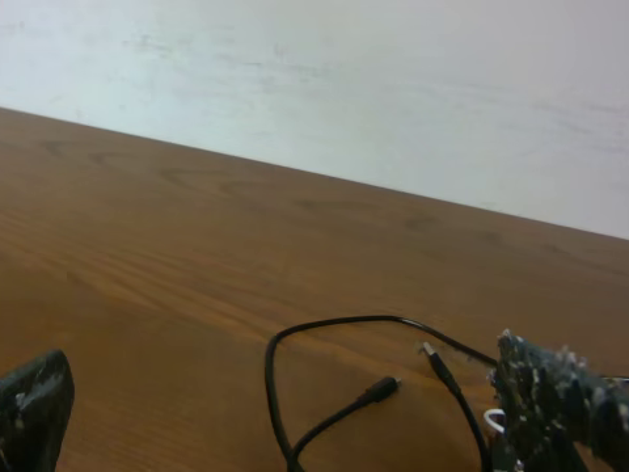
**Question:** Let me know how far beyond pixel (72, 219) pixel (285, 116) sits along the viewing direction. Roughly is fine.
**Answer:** 17 centimetres.

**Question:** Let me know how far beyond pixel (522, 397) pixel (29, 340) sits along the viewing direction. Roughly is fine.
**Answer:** 20 centimetres.

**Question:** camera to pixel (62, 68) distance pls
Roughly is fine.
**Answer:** 65 centimetres.

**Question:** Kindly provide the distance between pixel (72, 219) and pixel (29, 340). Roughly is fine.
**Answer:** 18 centimetres.

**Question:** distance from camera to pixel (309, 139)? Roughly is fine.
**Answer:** 61 centimetres.

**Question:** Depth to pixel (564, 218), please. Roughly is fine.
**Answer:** 59 centimetres.

